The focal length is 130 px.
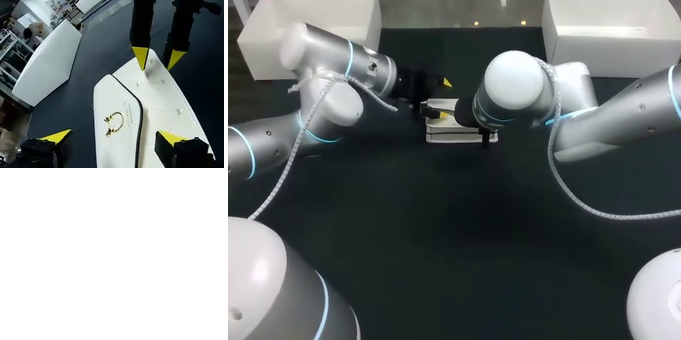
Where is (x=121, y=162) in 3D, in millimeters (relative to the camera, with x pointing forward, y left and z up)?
(132, -11, -89)

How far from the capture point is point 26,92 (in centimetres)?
52.3

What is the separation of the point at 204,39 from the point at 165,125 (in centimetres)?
20.8

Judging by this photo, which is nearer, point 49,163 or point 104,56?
point 49,163

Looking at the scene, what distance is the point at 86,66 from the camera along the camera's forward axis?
0.454 meters

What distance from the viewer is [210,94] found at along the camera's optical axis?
15.8cm

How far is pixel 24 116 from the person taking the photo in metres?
3.305

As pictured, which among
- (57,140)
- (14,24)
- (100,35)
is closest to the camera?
(57,140)

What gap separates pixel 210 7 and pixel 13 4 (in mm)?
5826

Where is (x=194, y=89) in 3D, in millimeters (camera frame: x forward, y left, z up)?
(182, -130, -8)

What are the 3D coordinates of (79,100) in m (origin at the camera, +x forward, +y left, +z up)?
(0.361, 0.090, -0.045)

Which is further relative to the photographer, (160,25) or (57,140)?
(160,25)

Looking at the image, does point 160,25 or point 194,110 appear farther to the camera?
point 160,25

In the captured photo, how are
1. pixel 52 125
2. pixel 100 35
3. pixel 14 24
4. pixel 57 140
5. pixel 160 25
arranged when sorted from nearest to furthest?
pixel 57 140 → pixel 160 25 → pixel 52 125 → pixel 100 35 → pixel 14 24

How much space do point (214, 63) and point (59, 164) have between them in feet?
0.834

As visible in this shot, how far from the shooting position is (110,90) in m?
0.213

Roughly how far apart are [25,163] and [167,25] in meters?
0.387

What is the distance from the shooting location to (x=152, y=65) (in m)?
0.190

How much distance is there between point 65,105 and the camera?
0.394 metres

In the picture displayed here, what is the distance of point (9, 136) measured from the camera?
2630 millimetres

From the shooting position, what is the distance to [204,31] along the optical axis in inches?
8.83

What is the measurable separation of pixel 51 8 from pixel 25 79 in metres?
5.177

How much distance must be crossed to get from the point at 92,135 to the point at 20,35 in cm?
470.5
